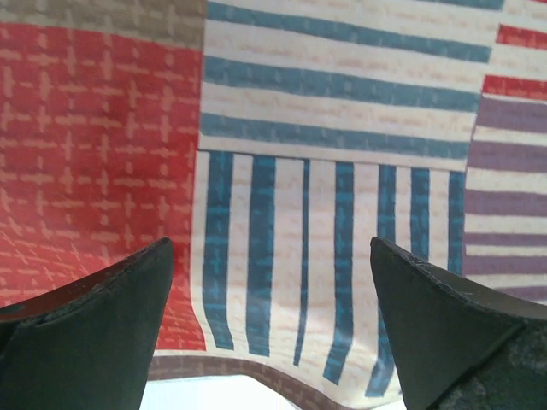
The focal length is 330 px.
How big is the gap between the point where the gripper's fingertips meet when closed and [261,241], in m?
0.018

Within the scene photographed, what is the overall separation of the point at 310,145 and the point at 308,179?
0.018 m

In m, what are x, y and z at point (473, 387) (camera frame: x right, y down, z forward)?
(0.045, 0.041, 0.074)

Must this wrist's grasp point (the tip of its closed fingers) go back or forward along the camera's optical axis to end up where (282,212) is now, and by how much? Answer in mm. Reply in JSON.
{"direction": "forward", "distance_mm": 20}

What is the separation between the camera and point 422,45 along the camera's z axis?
0.171 metres

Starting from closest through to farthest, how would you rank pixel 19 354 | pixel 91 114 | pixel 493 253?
pixel 19 354, pixel 91 114, pixel 493 253

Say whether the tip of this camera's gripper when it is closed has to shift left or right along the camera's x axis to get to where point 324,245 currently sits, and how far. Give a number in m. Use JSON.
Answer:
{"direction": "right", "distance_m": 0.027}

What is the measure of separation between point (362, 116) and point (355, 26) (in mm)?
44

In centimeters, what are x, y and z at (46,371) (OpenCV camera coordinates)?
(-4.7, 3.4, 6.7)

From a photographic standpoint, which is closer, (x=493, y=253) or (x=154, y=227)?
(x=154, y=227)

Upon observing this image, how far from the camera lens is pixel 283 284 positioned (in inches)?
6.37

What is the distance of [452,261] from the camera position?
7.52 inches

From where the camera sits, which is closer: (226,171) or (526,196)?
(226,171)

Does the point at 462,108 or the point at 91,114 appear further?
the point at 462,108

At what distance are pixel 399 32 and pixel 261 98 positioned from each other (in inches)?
3.08

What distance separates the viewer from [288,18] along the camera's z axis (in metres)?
0.158

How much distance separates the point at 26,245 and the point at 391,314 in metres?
0.175

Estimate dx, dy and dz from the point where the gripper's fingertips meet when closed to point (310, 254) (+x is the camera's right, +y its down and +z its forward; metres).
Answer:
(0.019, 0.006, 0.017)

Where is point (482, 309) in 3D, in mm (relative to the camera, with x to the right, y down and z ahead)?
(44, 22, 71)

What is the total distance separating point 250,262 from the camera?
0.165 m

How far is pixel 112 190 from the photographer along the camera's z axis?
0.159 meters

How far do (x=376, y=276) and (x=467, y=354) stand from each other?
0.222ft

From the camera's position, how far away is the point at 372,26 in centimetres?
16.4

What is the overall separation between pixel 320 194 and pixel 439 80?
8.9 centimetres

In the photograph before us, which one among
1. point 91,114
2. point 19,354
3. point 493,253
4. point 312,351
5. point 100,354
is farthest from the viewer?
point 493,253

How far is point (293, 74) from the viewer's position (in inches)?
6.50

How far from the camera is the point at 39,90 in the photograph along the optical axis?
0.147 m
